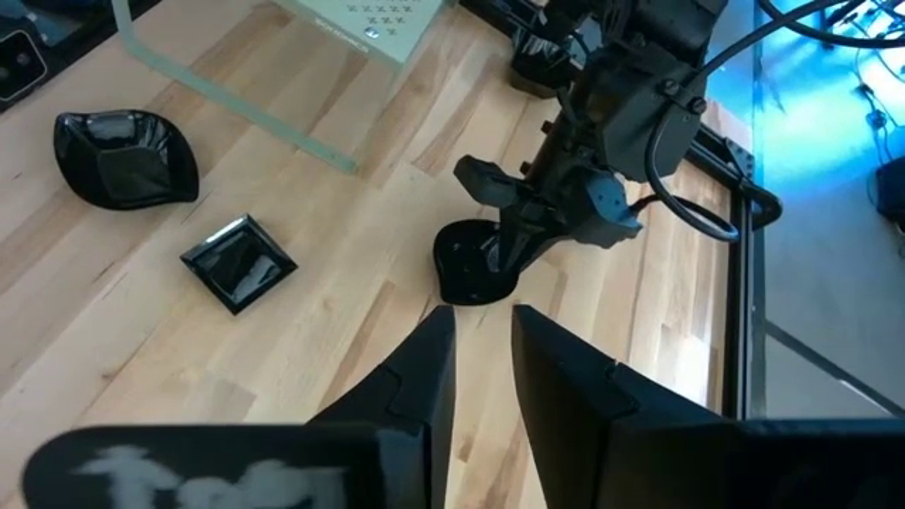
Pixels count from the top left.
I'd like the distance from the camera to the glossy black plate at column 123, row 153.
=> 34.8 centimetres
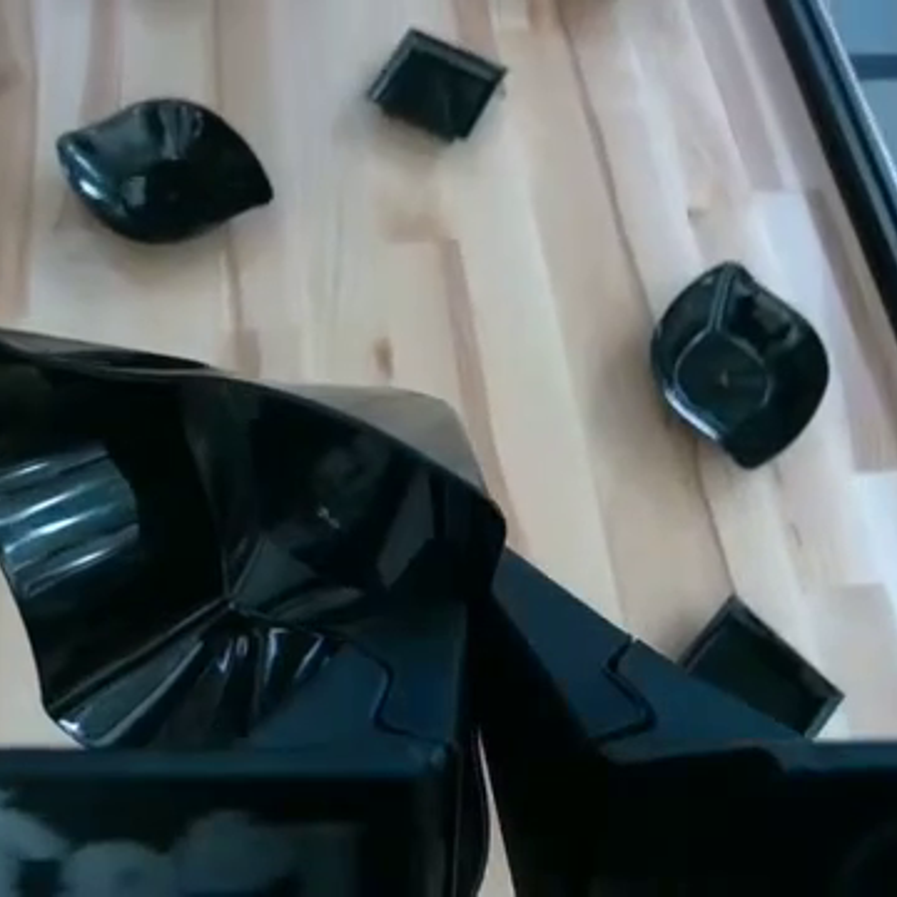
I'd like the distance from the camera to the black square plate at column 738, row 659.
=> 35.2 centimetres
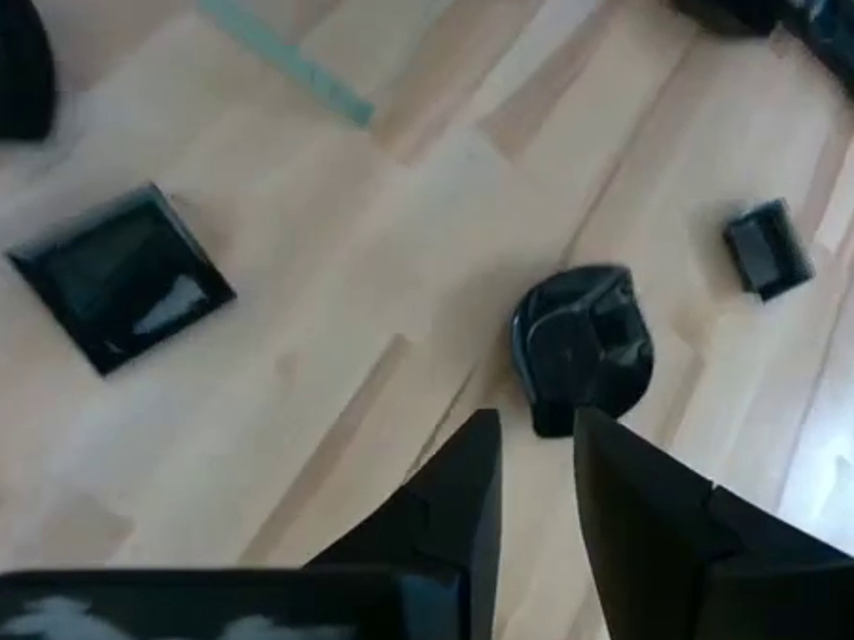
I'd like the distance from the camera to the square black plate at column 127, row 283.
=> 25.6 centimetres
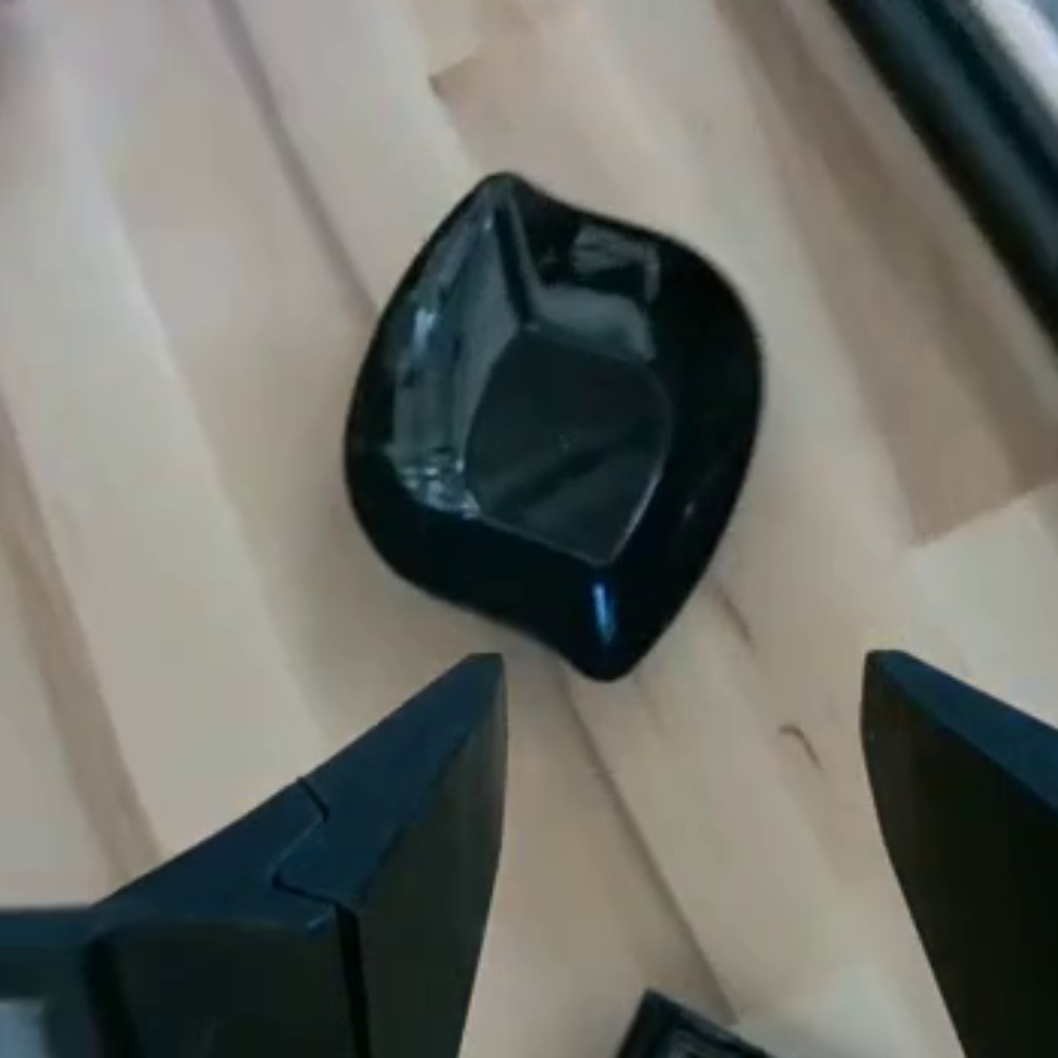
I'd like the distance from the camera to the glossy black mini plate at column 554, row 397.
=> 22.4 centimetres
